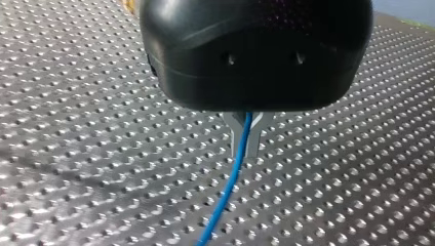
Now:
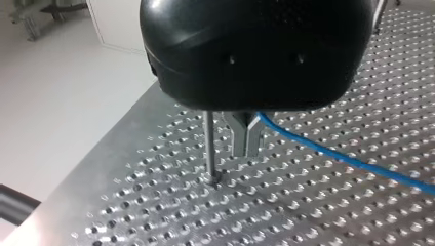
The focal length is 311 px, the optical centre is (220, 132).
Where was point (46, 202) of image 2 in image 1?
out of view
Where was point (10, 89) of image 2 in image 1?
out of view
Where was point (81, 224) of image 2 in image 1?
out of view
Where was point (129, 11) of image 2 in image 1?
out of view
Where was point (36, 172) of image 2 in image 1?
out of view
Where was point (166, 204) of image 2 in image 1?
out of view
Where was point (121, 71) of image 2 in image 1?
out of view
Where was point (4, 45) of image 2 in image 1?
out of view
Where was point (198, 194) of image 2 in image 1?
out of view
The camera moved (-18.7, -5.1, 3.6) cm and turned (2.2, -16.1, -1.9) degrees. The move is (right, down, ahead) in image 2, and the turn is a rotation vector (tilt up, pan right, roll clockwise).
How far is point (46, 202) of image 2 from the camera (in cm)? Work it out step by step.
In image 1: out of view, so can't triangulate
Depth by eye ~ 28.9 cm
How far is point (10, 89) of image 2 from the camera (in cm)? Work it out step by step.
In image 1: out of view, so can't triangulate
Depth by eye ~ 149.5 cm
